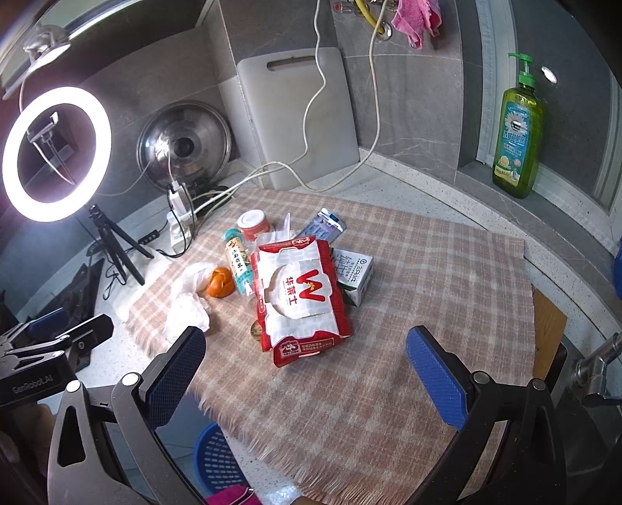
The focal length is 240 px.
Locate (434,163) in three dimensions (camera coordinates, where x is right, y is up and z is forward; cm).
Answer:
(28.0, 20.9, 44.6)

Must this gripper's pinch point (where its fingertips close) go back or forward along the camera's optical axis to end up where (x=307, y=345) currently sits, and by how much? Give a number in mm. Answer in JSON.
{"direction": "forward", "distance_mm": 124}

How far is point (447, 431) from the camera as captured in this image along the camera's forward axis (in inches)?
6.61

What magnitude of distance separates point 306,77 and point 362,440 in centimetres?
66.6

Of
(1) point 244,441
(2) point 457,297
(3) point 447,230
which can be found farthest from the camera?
(3) point 447,230

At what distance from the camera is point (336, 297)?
282mm

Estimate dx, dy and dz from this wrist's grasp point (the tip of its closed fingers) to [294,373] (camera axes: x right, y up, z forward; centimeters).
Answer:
(-1.5, -9.7, 12.7)

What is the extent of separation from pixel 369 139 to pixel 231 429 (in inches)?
27.16

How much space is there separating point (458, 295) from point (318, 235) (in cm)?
25.6

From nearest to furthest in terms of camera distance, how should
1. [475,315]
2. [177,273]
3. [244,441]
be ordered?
[244,441], [475,315], [177,273]

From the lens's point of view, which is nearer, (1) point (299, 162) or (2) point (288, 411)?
(2) point (288, 411)

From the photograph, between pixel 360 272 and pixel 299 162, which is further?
pixel 299 162

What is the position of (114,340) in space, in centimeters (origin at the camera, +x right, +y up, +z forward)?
(-38.6, -16.4, 34.3)

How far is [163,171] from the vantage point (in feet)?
1.914

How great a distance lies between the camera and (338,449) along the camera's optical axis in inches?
7.10

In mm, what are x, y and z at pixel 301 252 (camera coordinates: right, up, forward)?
(-7, 7, 307)

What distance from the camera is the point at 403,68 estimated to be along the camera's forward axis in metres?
0.355

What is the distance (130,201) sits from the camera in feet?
1.998

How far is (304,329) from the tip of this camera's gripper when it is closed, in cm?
13.6

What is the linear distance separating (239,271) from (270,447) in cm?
23.8

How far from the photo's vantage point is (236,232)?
1.389 ft

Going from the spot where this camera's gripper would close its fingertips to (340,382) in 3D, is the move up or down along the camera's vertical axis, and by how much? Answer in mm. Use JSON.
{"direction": "down", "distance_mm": 101}

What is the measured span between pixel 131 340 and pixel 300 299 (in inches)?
13.52

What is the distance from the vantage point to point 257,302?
28.7cm

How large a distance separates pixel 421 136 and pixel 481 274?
0.324 meters

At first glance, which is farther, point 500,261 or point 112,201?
point 112,201

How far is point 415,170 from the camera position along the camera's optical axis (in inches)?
19.37
